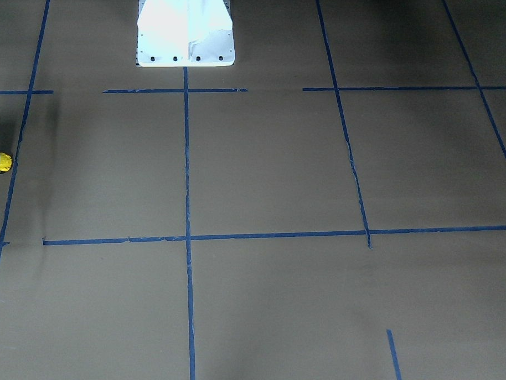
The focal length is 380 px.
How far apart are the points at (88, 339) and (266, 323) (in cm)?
35.1
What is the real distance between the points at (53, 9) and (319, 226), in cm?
94.3
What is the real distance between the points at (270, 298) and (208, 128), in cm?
43.3
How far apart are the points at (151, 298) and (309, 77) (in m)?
0.697
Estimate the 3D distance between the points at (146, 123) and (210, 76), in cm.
21.9
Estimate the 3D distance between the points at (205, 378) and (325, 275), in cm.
32.1
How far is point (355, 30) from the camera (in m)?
1.118
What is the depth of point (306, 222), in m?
0.863
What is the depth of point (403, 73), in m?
1.058
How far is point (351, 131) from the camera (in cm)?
96.8
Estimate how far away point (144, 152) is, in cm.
91.6
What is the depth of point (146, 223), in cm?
84.6
